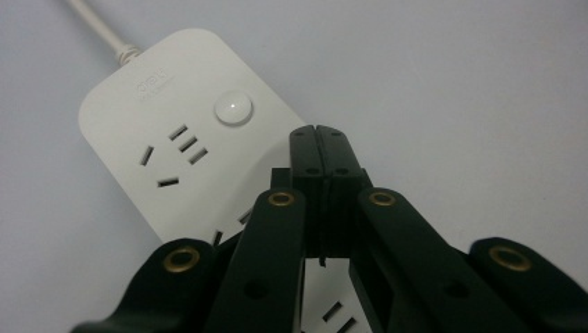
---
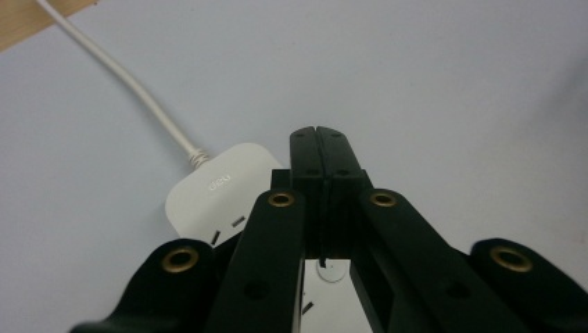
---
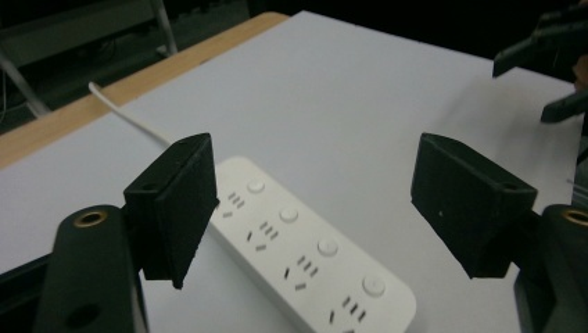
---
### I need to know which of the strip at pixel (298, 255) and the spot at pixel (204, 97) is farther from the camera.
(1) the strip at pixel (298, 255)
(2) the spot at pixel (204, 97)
2

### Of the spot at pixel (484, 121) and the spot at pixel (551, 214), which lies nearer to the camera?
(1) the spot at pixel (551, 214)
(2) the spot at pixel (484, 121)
1

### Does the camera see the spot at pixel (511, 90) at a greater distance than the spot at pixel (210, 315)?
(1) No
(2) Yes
2

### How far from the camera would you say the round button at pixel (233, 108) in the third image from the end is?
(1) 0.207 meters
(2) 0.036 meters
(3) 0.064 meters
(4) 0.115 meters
4

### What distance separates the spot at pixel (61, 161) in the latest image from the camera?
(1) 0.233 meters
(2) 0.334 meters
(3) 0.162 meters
2

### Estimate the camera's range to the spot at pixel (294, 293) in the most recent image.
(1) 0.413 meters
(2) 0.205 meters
2

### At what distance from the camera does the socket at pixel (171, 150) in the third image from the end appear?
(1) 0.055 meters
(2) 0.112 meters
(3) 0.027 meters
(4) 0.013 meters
2

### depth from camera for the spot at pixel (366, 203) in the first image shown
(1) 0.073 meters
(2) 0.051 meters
1

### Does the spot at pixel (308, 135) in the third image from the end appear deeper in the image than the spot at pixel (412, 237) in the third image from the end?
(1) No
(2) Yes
2

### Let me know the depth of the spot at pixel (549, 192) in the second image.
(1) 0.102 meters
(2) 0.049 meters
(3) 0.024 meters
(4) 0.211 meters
4

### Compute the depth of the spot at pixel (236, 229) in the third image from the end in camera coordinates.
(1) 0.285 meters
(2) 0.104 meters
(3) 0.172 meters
2

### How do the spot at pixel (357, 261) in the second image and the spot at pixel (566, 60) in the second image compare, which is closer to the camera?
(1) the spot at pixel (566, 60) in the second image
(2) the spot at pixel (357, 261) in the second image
2

